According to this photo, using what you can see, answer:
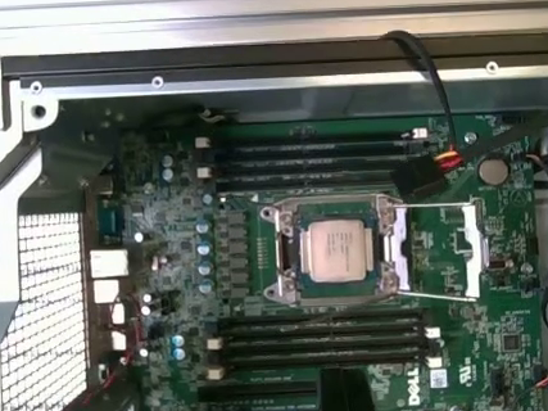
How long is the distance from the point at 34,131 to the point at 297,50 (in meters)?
0.118

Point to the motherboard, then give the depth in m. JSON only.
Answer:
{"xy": [498, 317], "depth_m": 0.351}

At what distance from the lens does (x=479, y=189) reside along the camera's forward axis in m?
0.351

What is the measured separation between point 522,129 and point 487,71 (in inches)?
1.37

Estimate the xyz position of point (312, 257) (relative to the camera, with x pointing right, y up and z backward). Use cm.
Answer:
(2.7, -3.6, -35.1)

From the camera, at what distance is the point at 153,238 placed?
1.196 feet

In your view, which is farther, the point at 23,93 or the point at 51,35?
the point at 51,35

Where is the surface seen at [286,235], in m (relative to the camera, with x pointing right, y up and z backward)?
(0.010, -0.021, -0.357)

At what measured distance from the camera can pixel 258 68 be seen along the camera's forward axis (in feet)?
0.676

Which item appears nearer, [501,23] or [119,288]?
[119,288]

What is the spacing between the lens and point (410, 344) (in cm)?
35.1

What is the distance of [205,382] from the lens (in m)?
0.363

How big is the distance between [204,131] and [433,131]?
0.525ft

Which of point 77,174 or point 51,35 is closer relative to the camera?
point 77,174

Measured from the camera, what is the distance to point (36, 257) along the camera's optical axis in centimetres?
27.2

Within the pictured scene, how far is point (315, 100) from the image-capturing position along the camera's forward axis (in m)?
0.307

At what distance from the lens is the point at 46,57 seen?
0.211 m

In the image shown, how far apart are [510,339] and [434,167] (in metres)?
0.197
